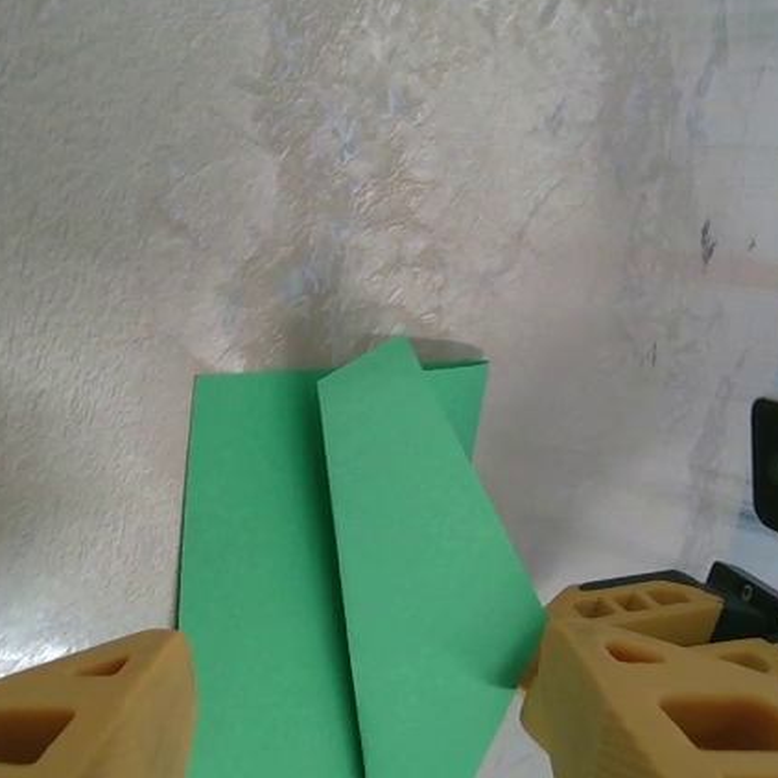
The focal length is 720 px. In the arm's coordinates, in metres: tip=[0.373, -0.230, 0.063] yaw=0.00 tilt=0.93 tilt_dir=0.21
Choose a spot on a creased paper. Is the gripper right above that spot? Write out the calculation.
Creased paper: pixel (325, 581)
Where the gripper would land: (145, 548)
Gap right in the image ≈ 0.043 m
Gap up in the image ≈ -0.025 m
Image right, in the arm's axes = (cos(yaw), sin(yaw)) = (cos(0.00), sin(0.00)) = (1.000, 0.000)
Image up, in the arm's axes = (-sin(yaw), cos(yaw)) = (0.000, 1.000)
Move = gap right · image right + gap up · image up = 0.043 · (1.000, 0.000) + (-0.025) · (0.000, 1.000) = (0.043, -0.025) m
Target = tip + move = (0.373, -0.230) + (0.043, -0.025) = (0.416, -0.255) m
Distance to move = √(0.043² + (-0.025)²) = 0.050 m
Lined up (within 0.02 m)? 0.050 ≥ 0.02, so no
